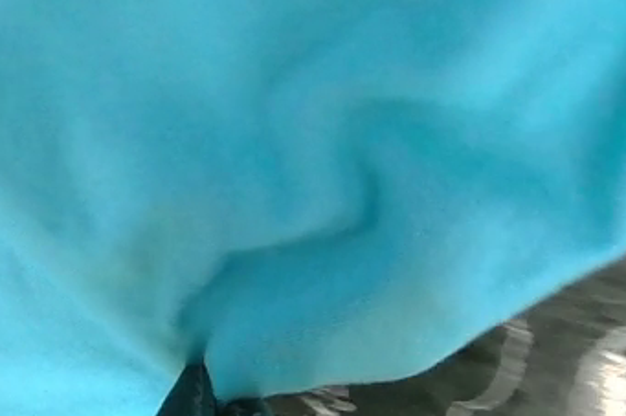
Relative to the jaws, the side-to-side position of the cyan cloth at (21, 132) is 0.03 meters left.
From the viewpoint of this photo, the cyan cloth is 0.12 meters away.
